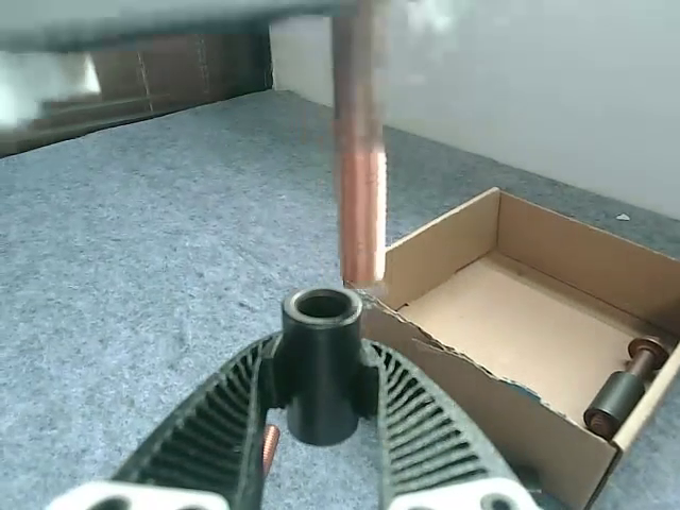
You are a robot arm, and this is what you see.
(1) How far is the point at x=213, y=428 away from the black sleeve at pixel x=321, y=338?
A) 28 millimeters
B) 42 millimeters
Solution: A
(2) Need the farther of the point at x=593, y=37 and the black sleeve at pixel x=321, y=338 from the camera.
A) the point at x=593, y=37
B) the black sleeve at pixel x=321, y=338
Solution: A
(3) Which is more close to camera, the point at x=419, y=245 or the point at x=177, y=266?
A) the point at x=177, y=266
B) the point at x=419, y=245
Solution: B
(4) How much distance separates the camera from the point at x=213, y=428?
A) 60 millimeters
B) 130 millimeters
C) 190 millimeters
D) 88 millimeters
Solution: D
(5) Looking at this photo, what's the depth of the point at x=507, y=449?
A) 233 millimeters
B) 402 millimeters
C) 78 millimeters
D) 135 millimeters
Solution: A
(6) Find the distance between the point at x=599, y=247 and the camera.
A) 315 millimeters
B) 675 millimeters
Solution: A
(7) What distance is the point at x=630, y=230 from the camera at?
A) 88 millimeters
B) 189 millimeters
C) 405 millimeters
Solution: C
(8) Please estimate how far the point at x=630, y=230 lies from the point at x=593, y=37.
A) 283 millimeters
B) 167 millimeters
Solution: B
